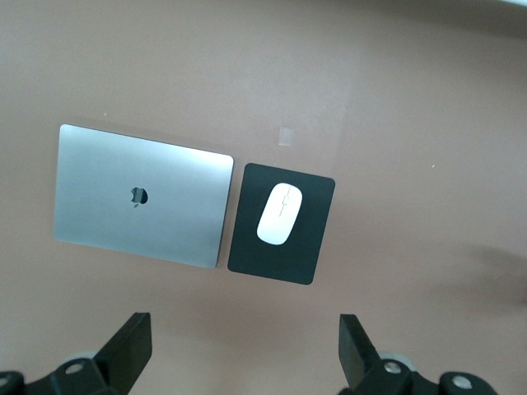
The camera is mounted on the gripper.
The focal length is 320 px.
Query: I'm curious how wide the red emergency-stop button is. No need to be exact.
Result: There isn't a red emergency-stop button in this view.
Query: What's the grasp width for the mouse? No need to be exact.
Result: 58 mm
